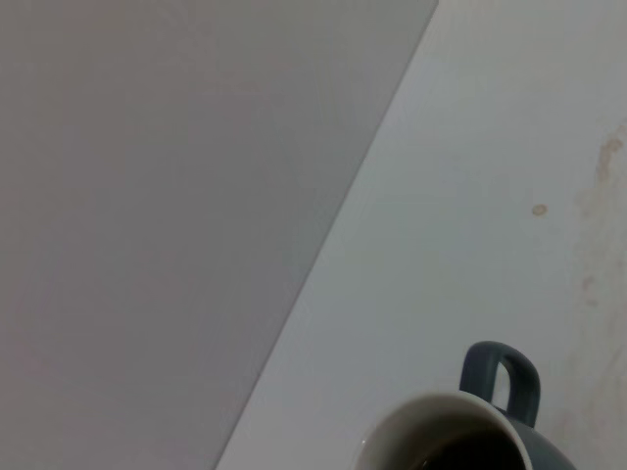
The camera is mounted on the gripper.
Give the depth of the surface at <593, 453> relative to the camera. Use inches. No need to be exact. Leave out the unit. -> 11
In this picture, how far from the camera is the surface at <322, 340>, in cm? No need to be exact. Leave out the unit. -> 43
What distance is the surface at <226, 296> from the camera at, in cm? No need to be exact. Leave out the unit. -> 42
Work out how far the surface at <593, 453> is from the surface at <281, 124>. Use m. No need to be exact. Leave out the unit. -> 0.29
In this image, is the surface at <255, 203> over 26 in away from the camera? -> No
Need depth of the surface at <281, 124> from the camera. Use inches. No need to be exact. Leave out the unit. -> 17
